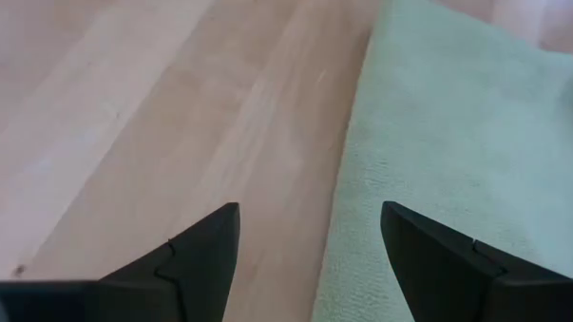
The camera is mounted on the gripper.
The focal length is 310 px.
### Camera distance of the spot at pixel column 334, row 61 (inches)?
8.0

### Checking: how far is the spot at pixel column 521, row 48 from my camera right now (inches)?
8.6

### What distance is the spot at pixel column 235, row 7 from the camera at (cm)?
19.7

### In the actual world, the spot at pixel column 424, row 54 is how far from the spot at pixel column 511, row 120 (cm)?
7.4

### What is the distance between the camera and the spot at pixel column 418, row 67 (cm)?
19.5

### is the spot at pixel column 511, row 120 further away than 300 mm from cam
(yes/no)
No.

